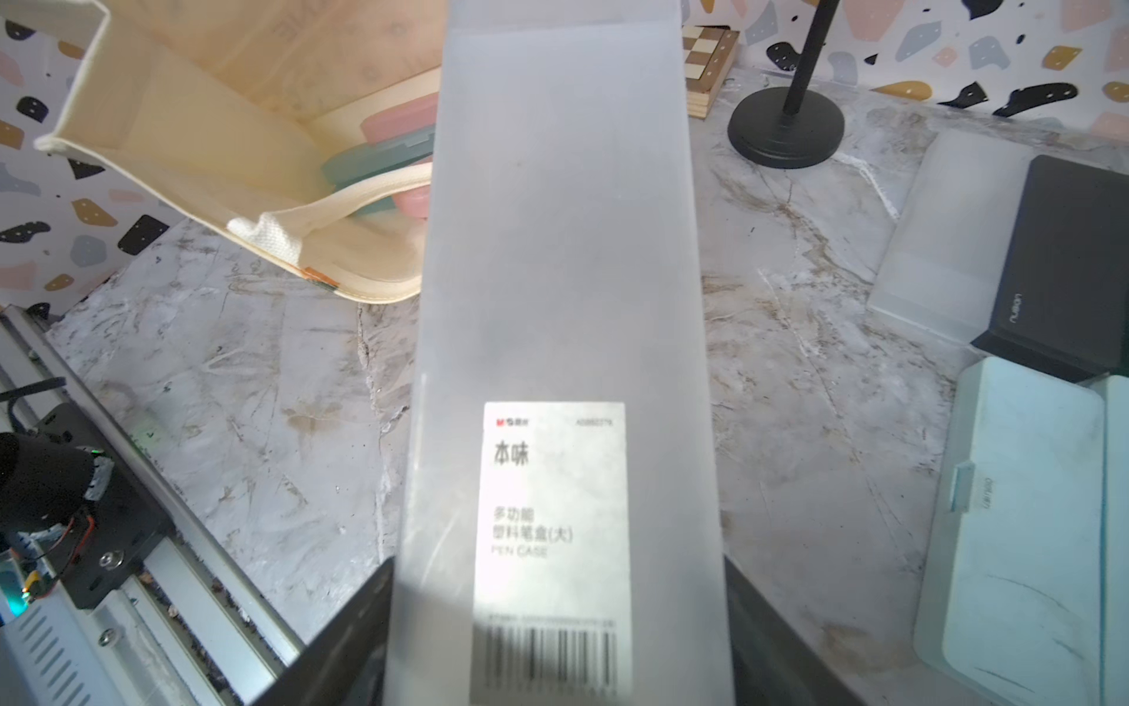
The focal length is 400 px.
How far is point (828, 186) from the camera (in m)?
0.397
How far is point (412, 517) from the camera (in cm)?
8.2
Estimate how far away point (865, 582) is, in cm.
24.9
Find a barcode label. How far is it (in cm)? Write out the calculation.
Location: (535, 658)
Edges: (485, 657), (616, 662)
Size in pixels = sqrt((616 - 485)**2 + (662 - 657)**2) = 131 px
Actual size ~ 2.4 cm
Depth = focal length * actual size / size in pixels = 400 * 2.4 / 131 = 7.3 cm
